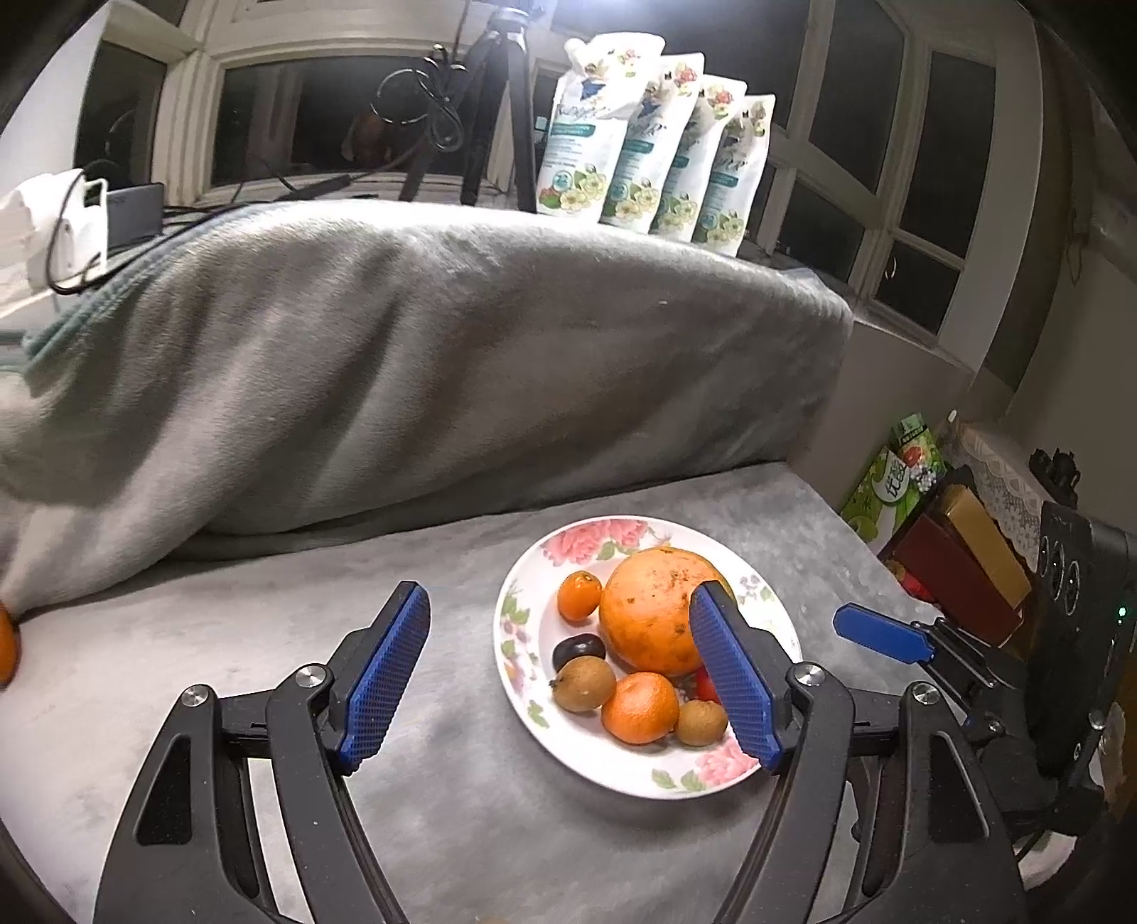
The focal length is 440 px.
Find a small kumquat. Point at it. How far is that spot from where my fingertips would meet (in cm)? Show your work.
Where the fingertips would meet: pixel (558, 585), depth ≈ 13.1 cm
Small kumquat: pixel (580, 595), depth ≈ 22.9 cm
Ahead = object depth - fingertip depth = 22.9 - 13.1 = 9.8 cm
Right of the fingertips ≈ 1.1 cm
Down from the fingertips ≈ 3.2 cm
Distance = √(ahead² + right² + down²) = √(9.8² + 1.1² + 3.2²) = 10.4 cm
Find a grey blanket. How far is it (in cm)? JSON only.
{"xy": [427, 370], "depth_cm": 21.0}
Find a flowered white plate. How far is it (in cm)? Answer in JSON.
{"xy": [514, 644], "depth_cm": 20.2}
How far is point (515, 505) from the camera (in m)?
0.32
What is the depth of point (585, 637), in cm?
21.4
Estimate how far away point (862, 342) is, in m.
0.40
